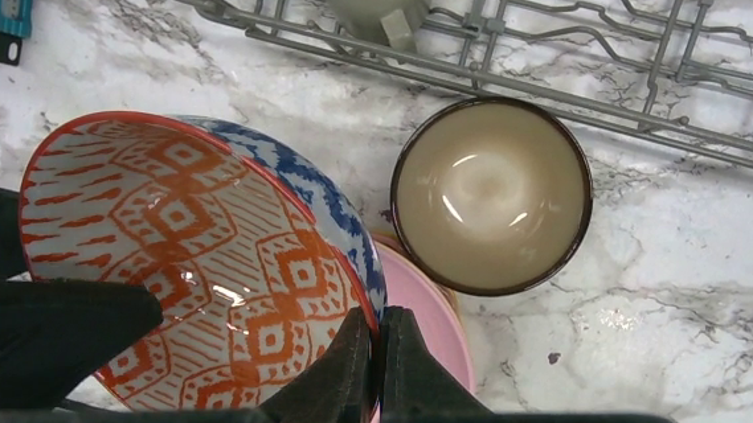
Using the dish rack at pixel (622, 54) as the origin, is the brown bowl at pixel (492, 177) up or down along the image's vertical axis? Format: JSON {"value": "down"}
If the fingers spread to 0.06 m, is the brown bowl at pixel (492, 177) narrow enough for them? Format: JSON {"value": false}
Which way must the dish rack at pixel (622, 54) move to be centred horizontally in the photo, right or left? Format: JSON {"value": "left"}
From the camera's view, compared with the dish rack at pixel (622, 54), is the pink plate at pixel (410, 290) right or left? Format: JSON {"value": "left"}
